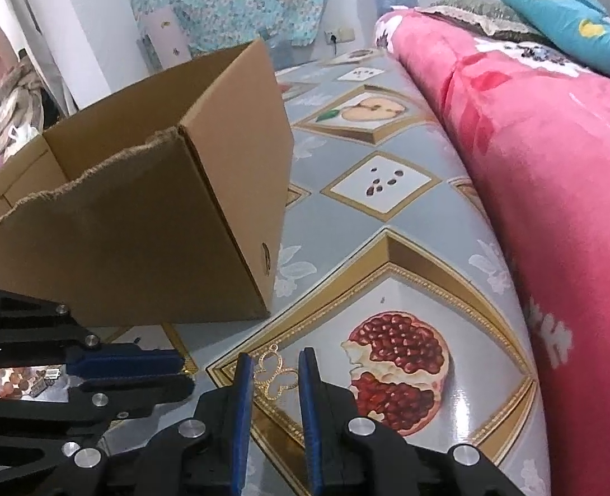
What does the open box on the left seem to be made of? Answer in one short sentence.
It seems to be made of cardboard.
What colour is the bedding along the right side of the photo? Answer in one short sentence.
The bedding is mostly pink.
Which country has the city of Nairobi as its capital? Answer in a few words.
Kenya
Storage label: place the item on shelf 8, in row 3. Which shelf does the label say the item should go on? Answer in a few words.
Shelf 8
Measured from the camera, is point (334,234) farther than the gold clover-shaped pendant seen at (273,375)?
yes
nearer the camera? point (62,454) or point (251,242)
point (62,454)
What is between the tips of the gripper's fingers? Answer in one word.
Jewelry
Depth to point (184,64), please. Measure in centimetres. Number only.
28.0
